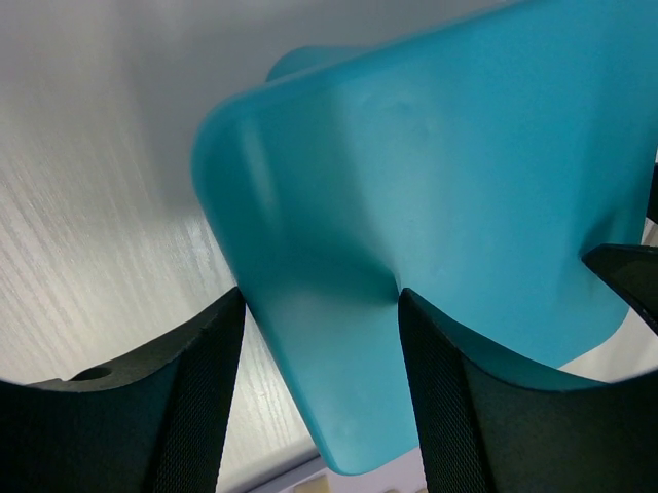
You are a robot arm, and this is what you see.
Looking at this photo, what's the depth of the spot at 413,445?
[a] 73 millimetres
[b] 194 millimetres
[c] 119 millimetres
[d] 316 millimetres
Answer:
b
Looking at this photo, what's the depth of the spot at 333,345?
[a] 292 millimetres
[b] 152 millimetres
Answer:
b
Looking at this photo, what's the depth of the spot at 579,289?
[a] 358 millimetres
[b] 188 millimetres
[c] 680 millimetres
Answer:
b
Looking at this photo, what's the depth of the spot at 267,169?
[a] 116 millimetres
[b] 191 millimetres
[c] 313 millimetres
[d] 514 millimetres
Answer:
a
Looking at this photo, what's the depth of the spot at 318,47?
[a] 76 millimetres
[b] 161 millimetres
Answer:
b
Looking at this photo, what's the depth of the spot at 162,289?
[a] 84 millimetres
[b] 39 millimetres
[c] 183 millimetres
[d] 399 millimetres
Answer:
c
